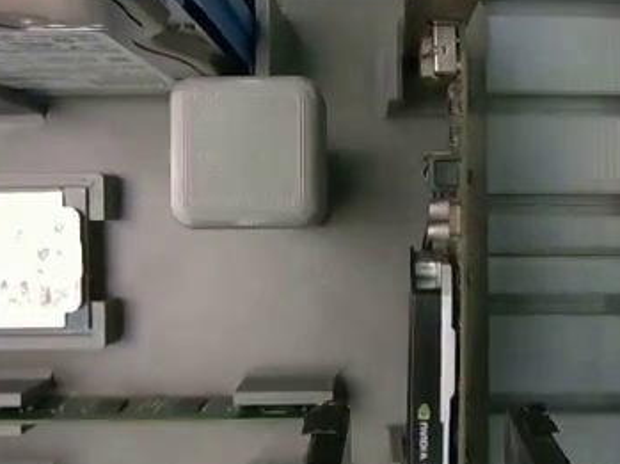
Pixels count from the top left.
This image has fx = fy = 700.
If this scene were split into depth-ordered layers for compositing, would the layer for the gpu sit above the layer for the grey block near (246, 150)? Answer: No
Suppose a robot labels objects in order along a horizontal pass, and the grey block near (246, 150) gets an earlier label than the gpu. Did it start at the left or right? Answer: Left
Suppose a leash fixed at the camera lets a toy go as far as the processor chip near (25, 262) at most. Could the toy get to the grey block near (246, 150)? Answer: Yes
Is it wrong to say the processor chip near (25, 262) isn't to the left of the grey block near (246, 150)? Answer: Yes
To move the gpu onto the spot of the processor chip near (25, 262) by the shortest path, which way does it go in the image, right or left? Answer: Left
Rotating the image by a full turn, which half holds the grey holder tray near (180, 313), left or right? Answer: Left
